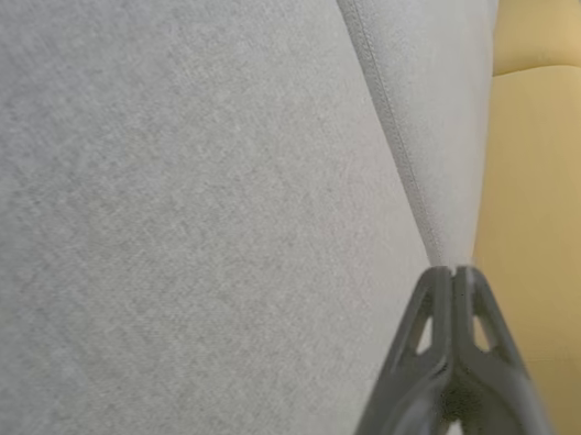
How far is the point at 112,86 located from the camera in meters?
0.19

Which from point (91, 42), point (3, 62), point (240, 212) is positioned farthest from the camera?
point (240, 212)

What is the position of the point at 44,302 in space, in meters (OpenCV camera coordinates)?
(-0.062, 0.023, 0.162)

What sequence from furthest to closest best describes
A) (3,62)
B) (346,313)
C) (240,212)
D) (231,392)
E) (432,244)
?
(432,244) > (346,313) > (240,212) > (231,392) > (3,62)

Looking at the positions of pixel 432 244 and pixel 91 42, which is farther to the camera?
pixel 432 244

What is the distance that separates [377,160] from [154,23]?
0.743 feet

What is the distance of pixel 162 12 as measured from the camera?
0.21m

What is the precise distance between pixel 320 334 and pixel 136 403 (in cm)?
11.1

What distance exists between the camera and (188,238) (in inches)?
8.16

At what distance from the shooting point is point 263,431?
225mm

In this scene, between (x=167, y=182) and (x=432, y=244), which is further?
(x=432, y=244)

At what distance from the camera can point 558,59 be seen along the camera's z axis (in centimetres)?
153.2

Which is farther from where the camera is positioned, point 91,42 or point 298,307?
point 298,307

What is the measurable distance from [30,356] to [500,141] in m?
1.21

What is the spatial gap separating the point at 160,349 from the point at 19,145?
0.238ft

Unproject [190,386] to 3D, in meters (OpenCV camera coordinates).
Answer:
(-0.033, 0.058, 0.198)

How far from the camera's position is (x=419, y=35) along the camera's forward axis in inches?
25.38

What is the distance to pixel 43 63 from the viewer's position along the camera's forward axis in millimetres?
172

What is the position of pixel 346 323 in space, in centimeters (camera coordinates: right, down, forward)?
(3.0, 5.8, 29.7)

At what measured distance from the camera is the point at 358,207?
34.0 cm

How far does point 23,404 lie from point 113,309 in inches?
1.36

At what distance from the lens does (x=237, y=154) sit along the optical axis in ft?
0.79

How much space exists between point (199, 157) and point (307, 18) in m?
0.15
